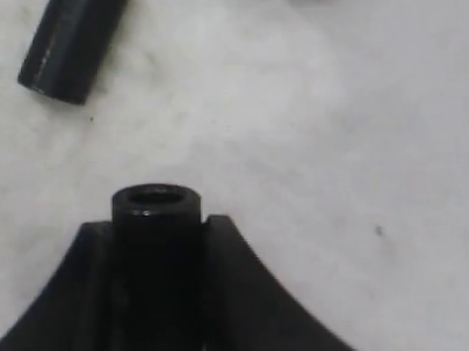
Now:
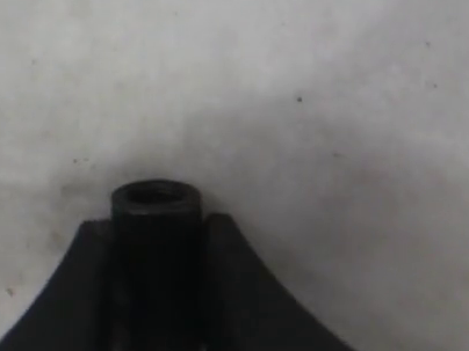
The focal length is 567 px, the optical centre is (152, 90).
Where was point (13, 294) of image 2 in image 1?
out of view
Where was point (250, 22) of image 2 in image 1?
out of view
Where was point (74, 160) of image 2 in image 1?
out of view
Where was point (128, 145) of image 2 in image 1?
out of view
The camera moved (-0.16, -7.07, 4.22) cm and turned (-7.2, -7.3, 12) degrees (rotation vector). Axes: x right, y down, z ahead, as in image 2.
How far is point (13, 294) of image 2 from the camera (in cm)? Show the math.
In image 1: out of view, so can't triangulate
Depth by eye ~ 12.6 cm
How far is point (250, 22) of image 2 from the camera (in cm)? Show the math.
In image 1: out of view, so can't triangulate
Depth by eye ~ 11.5 cm
